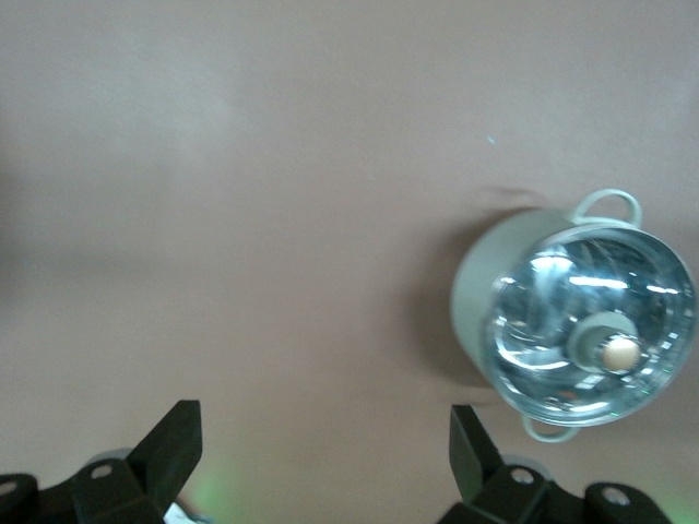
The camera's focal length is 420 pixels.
the lid real width:
23.6 centimetres
camera range to the lid:
42.8 centimetres
